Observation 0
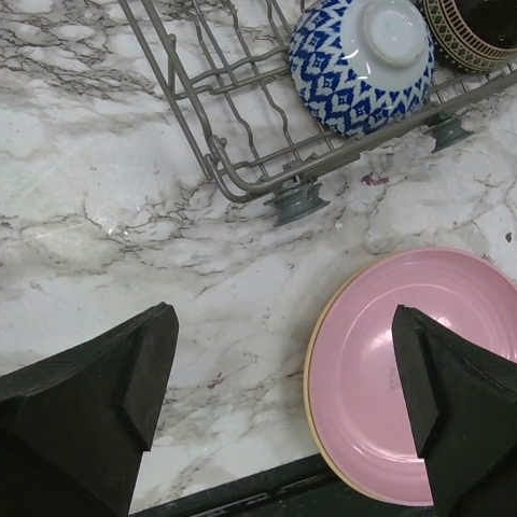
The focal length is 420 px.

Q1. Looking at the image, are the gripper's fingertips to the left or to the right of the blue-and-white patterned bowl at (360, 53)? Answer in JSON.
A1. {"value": "left"}

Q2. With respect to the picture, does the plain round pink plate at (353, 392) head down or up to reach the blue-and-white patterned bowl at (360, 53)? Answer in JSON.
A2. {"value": "up"}

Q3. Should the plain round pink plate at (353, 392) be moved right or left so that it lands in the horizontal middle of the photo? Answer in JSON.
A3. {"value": "left"}

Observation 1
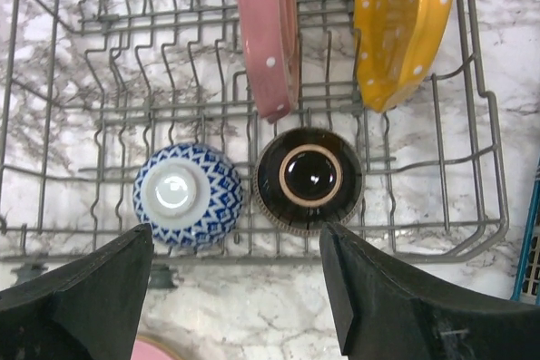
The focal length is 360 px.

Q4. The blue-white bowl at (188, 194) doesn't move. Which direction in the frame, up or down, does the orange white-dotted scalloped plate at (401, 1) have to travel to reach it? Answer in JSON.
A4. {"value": "down"}

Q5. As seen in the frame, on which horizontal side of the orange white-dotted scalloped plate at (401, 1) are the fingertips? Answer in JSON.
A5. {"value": "left"}

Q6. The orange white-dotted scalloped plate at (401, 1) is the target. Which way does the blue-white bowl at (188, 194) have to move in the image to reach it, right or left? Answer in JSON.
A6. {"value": "right"}

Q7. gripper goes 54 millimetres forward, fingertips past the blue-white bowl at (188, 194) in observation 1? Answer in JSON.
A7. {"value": false}

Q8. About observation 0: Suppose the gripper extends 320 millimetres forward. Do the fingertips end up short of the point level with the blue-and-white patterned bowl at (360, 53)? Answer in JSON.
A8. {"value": false}

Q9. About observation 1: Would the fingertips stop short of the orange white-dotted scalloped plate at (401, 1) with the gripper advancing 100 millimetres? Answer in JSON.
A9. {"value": true}

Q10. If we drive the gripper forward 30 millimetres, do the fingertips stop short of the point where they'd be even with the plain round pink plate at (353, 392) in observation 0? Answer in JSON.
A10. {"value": true}

